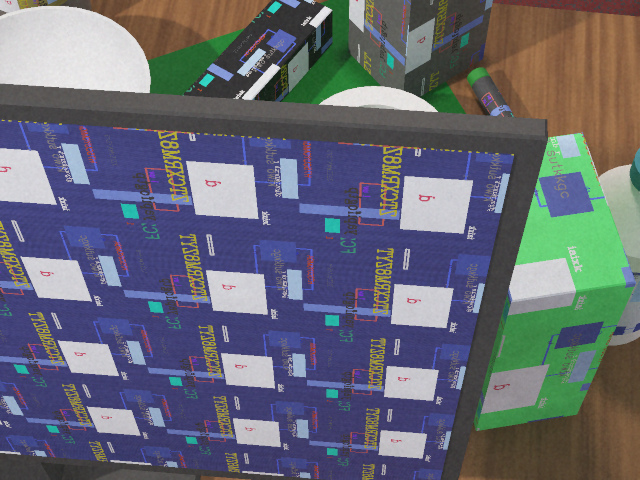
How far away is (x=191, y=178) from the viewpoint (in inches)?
15.23

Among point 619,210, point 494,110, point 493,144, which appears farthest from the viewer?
point 494,110

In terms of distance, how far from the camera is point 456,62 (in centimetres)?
87.2

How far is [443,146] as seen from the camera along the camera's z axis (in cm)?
36.0

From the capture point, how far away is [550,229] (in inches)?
24.20

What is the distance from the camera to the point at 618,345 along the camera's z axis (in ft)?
2.52

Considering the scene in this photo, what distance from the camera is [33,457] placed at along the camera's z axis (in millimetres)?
631

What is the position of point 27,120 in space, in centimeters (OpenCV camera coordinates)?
(-9.1, -3.7, 36.8)

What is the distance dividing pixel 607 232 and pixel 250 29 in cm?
35.2

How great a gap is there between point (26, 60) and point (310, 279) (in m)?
0.51

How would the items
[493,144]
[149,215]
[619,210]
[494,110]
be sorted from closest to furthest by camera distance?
[493,144], [149,215], [619,210], [494,110]

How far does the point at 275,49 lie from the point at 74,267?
436mm

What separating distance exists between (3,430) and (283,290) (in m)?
0.23

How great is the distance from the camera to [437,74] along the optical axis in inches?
34.16

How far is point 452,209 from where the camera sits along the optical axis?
389 mm

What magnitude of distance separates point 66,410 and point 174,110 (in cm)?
25.4

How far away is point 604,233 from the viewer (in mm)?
613

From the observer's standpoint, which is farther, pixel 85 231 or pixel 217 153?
pixel 85 231

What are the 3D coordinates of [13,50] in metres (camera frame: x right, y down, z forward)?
(-0.226, -0.140, 0.869)

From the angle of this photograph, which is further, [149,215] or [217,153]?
[149,215]

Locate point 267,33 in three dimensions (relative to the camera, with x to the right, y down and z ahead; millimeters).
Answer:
(-38, -150, 859)

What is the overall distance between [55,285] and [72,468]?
0.29m
